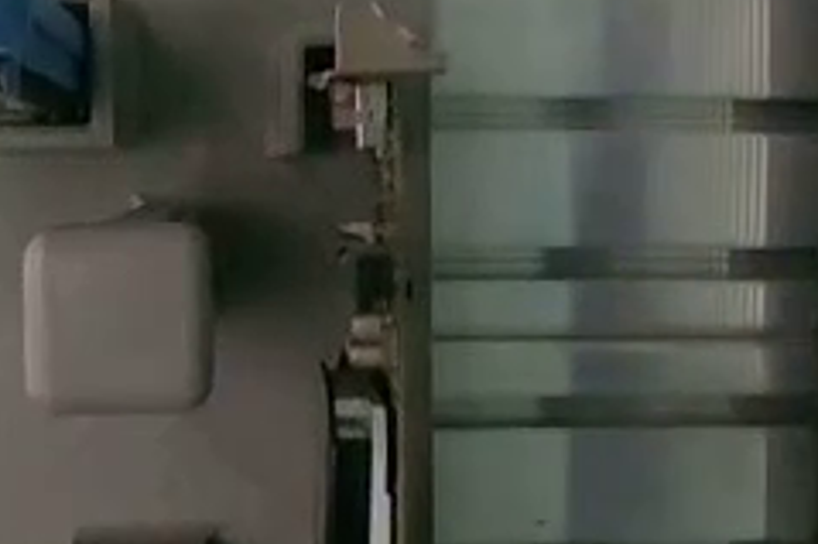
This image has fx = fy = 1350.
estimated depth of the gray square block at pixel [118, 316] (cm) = 20.9
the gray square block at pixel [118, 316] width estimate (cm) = 2.9
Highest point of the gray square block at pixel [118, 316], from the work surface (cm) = 14.6
